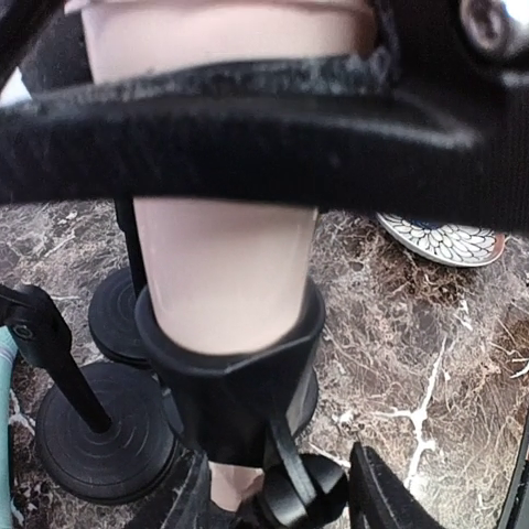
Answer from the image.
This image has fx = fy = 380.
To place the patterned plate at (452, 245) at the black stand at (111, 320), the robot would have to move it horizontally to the left in the image.
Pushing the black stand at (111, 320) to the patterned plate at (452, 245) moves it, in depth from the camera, farther
